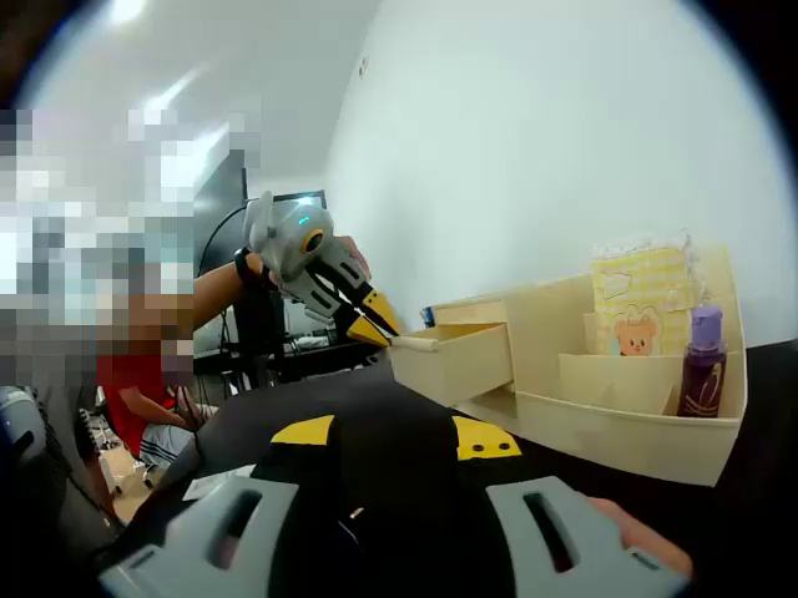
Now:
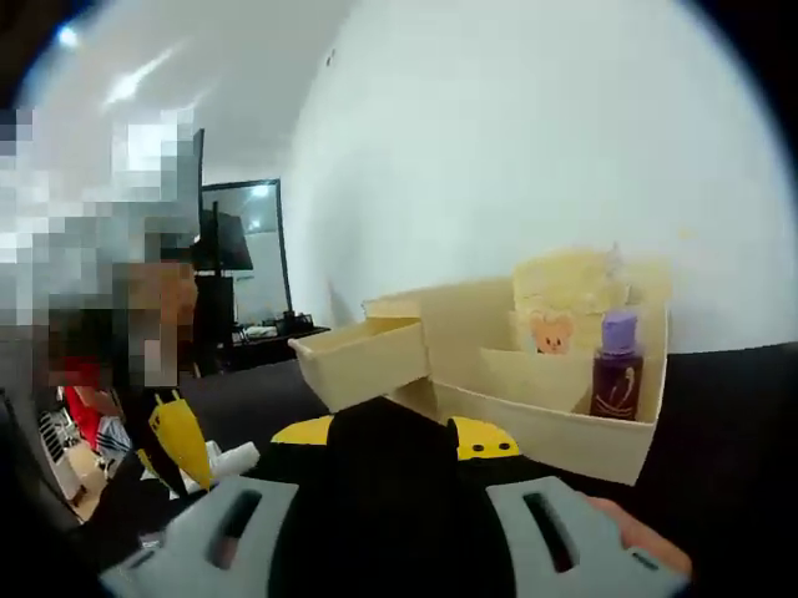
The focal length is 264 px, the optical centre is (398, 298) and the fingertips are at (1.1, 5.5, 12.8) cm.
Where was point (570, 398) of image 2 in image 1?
[658, 399]
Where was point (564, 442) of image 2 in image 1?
[647, 446]
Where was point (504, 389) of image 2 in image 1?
[589, 394]
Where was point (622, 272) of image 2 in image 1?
[698, 264]
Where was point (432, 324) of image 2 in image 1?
[514, 326]
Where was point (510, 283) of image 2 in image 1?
[588, 283]
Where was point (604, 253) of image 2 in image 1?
[682, 245]
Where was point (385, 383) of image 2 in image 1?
[467, 391]
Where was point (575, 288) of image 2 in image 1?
[657, 284]
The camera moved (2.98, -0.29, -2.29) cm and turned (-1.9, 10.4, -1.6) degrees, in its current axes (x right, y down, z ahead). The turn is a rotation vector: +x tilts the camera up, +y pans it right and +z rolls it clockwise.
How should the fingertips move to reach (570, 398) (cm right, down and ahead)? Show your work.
Same point in image 1: (658, 399)
Lens distortion: too large to triangulate
Depth by eye ≈ 18.5 cm
Right of the camera ≈ 15.2 cm
Down from the camera ≈ 8.9 cm
Offset = (right, down, depth) - fingertips = (15.2, 8.9, 18.5) - (1.1, 5.5, 12.8) = (14.1, 3.4, 5.7) cm
Would the fingertips close on that exact spot? no
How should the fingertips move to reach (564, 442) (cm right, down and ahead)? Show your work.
Same point in image 1: (647, 446)
Lens distortion: too large to triangulate
Depth by eye ≈ 13.6 cm
Right of the camera ≈ 11.5 cm
Down from the camera ≈ 10.1 cm
Offset = (right, down, depth) - fingertips = (11.5, 10.1, 13.6) - (1.1, 5.5, 12.8) = (10.4, 4.6, 0.8) cm
Would the fingertips close on that exact spot? no
